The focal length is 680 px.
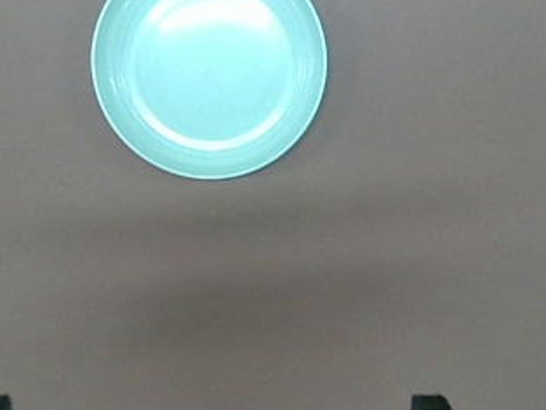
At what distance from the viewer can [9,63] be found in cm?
57.6

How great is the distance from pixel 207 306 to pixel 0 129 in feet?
0.806

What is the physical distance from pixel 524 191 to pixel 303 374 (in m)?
0.264

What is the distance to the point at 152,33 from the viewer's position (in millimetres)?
568

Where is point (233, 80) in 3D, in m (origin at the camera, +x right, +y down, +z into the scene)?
(-0.034, -0.108, 0.580)

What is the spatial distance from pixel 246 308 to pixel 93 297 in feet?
0.464

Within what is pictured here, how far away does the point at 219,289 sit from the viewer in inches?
24.67

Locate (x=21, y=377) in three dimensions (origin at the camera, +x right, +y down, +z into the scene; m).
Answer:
(-0.237, 0.162, 0.639)

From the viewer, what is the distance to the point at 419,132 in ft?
1.973

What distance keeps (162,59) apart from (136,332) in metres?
0.253

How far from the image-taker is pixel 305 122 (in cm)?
57.4

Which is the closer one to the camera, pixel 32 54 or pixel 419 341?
pixel 32 54

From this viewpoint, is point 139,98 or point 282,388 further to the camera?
point 282,388

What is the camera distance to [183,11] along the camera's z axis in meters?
0.566

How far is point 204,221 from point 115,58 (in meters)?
0.164

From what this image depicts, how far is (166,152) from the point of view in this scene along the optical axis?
1.909ft

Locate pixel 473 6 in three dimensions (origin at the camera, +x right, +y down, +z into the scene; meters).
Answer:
(0.175, -0.173, 0.579)

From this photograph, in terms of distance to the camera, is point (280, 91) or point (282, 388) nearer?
point (280, 91)

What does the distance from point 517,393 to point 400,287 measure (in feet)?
0.514

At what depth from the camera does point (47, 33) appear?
57.2 cm

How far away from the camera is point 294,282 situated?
2.059 ft
